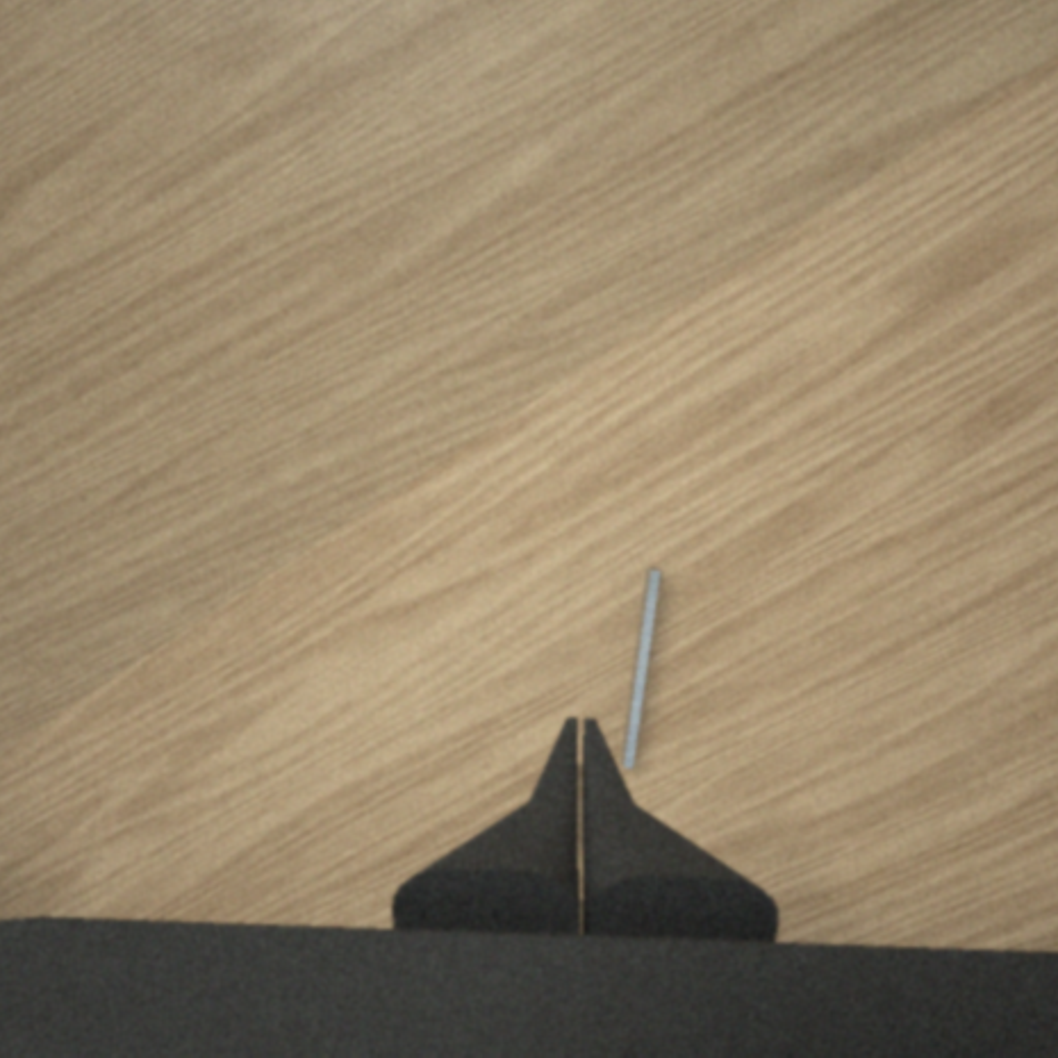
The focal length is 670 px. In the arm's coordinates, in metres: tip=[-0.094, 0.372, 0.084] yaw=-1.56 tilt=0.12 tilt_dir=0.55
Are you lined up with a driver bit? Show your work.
Driver bit: pixel (642, 665)
Where the gripper would land: (595, 584)
Offset right in the image ≈ 0.016 m
Offset up in the image ≈ -0.024 m
Image right, in the arm's axes = (cos(yaw), sin(yaw)) = (cos(-1.56), sin(-1.56)) = (0.011, -1.000)
Image up, in the arm's axes = (-sin(yaw), cos(yaw)) = (1.000, 0.011)
Move = offset right * image right + offset up * image up = 0.016 * (0.011, -1.000) + (-0.024) * (1.000, 0.011) = (-0.024, -0.016) m
New position = tip + move = (-0.094, 0.372) + (-0.024, -0.016) = (-0.118, 0.356) m
Distance to move = sqrt((-0.024)^2 + (-0.016)^2) = 0.029 m
Lined up (within 0.02 m)? 0.029 >= 0.02, so no
